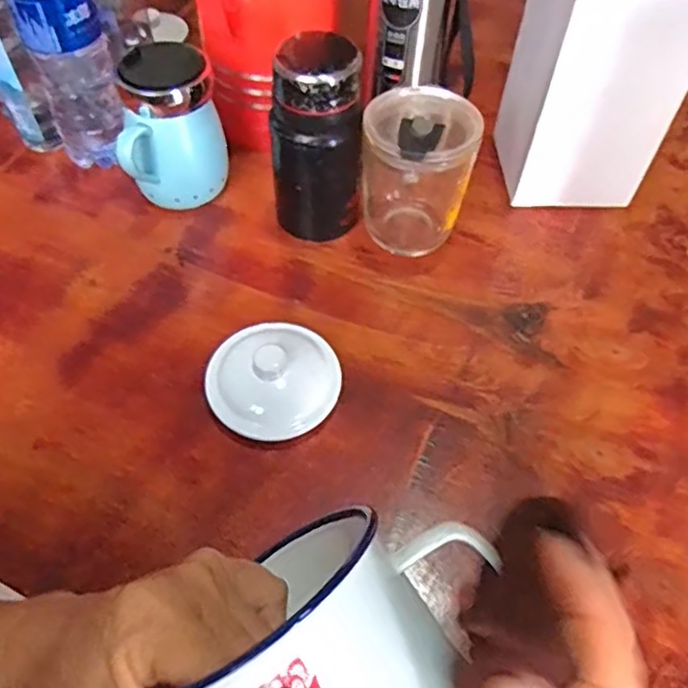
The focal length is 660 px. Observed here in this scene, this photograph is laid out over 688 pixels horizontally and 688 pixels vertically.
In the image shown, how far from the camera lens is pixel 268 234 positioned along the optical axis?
57.1 centimetres

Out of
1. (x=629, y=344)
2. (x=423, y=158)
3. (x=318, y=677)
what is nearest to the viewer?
(x=318, y=677)

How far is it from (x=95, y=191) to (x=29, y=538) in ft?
1.063

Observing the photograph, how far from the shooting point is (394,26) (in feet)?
1.657

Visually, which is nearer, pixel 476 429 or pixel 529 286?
pixel 476 429

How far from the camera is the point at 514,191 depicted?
0.584m

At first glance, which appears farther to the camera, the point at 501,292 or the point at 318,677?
the point at 501,292

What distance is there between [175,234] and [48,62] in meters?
0.170

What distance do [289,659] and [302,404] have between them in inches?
10.16

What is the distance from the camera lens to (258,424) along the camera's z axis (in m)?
0.452

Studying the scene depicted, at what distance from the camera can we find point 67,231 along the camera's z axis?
1.885 feet

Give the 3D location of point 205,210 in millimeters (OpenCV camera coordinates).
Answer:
(-126, -121, 587)

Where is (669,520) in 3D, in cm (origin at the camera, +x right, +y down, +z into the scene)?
(20.8, 11.2, 43.6)

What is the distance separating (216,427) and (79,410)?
0.339 ft

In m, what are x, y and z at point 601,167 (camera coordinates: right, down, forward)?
(0.218, -0.151, 0.559)

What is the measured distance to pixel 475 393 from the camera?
48.4 centimetres

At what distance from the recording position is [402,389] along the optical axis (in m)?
0.483

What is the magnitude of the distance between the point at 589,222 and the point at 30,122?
0.529 metres

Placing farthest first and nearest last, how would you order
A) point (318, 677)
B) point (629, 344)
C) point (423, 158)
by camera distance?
point (629, 344), point (423, 158), point (318, 677)

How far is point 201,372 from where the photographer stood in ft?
1.576

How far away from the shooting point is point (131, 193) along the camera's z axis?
1.949 feet

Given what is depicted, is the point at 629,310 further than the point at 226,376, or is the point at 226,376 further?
the point at 629,310

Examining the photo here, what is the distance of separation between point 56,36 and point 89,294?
0.207m
